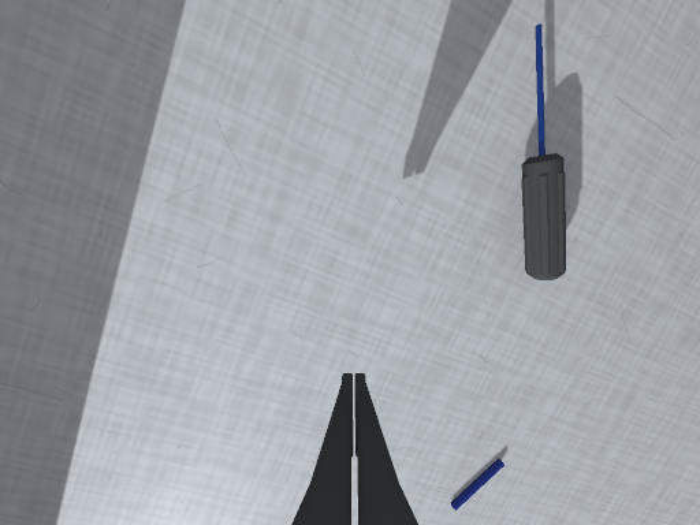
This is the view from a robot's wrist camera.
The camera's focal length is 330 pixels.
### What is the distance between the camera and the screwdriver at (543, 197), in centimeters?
17.0 cm.

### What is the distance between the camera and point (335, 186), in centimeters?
17.2 cm.

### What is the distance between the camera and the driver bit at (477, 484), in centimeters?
22.3 cm.

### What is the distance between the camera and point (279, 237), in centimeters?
17.3 cm.

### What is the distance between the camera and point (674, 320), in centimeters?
22.5 cm.

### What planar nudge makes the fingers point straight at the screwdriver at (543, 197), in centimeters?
Right: 9.8 cm, up: 6.7 cm.

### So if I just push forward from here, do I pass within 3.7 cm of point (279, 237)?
Nope.

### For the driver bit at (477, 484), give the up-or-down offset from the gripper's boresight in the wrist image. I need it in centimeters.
Down: 12.1 cm.

